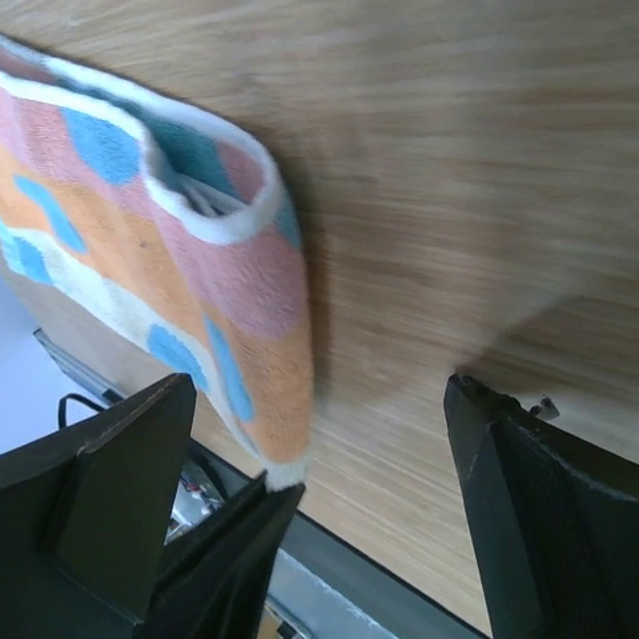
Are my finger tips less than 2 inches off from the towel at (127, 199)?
no

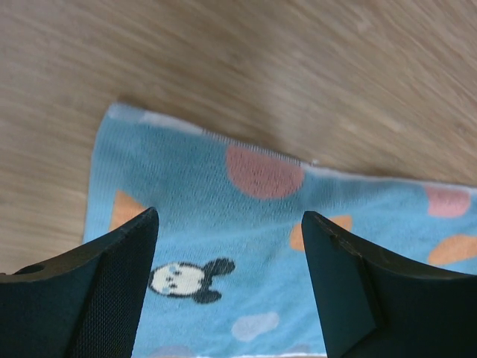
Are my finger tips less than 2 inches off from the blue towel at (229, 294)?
no

